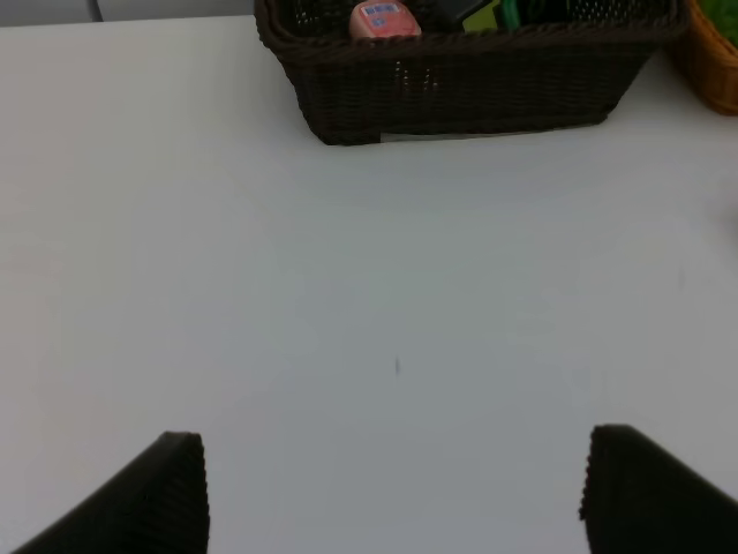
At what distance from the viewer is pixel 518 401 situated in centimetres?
41.9

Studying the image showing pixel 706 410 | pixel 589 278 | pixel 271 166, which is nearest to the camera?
pixel 706 410

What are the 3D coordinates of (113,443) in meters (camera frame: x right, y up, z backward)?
(-0.144, -0.097, -0.402)

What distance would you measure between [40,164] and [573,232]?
1.300 feet

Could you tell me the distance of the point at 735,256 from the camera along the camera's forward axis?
486mm

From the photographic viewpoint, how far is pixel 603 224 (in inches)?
19.81

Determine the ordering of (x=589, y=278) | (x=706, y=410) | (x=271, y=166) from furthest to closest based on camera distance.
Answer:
1. (x=271, y=166)
2. (x=589, y=278)
3. (x=706, y=410)

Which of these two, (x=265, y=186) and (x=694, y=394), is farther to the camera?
(x=265, y=186)

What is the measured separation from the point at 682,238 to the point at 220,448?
0.342 metres

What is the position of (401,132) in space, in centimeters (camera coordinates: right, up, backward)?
(2.7, 11.0, -54.5)

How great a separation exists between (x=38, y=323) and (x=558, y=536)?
0.336m

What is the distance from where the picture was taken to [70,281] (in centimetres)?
46.9

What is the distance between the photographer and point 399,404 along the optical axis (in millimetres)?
417

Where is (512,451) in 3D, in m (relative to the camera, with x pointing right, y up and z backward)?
(0.082, -0.101, -0.401)

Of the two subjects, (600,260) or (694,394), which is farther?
(600,260)

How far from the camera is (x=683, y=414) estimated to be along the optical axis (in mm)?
415

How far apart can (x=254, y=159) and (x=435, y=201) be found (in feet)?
0.468

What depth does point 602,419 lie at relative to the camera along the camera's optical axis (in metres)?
0.413

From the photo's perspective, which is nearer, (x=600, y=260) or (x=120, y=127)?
(x=600, y=260)

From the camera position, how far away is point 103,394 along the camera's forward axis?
420 millimetres

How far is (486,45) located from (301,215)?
0.171 m

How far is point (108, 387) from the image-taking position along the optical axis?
42.3 cm

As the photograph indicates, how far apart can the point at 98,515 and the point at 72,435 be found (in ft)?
1.157
